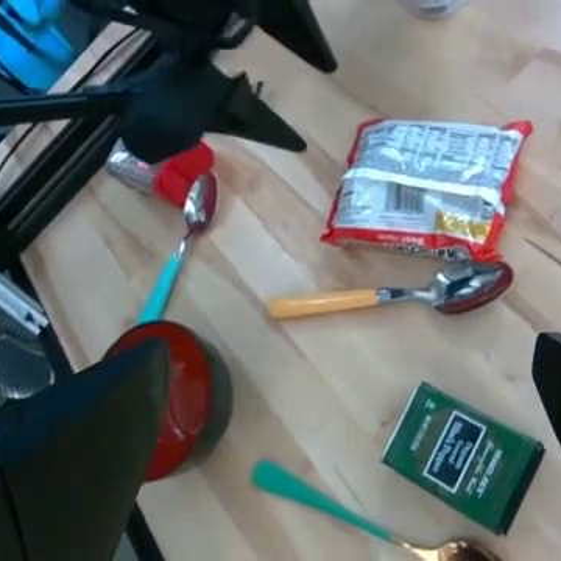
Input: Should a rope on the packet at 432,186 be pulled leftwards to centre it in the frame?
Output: yes
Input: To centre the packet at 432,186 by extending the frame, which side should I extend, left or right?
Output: right
